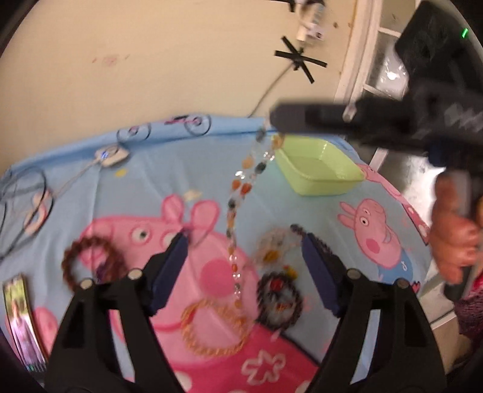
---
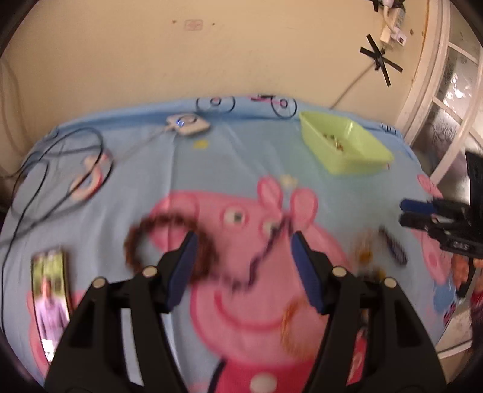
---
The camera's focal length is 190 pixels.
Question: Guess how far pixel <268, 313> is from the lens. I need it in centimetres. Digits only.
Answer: 14.5

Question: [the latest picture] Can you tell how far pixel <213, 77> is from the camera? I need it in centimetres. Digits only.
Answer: 34.2

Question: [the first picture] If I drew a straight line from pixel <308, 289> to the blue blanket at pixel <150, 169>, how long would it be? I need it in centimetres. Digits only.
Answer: 32.4

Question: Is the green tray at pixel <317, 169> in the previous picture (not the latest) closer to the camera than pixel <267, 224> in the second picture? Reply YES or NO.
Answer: NO

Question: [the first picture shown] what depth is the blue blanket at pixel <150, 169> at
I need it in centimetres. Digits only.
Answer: 31.6

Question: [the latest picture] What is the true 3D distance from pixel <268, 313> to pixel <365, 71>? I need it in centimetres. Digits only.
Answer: 60.7

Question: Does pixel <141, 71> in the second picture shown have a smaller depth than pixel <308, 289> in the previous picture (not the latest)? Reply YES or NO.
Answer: NO

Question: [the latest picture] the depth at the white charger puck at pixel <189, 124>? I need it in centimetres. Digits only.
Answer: 32.9

